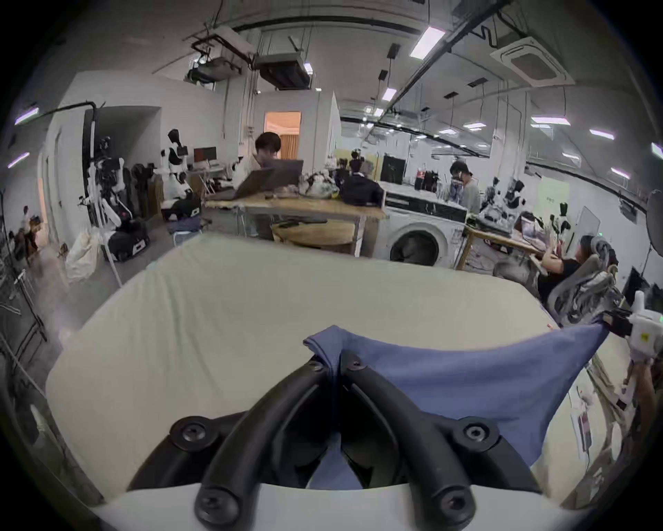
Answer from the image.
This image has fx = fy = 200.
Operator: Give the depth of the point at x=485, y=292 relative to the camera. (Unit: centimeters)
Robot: 75 centimeters
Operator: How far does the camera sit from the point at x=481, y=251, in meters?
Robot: 2.88 meters
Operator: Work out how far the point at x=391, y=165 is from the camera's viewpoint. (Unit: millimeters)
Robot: 6672 millimeters
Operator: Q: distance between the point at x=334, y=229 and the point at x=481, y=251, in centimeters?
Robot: 296 centimeters
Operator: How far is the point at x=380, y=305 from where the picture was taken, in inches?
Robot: 25 inches
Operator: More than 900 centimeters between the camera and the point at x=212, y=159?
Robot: no
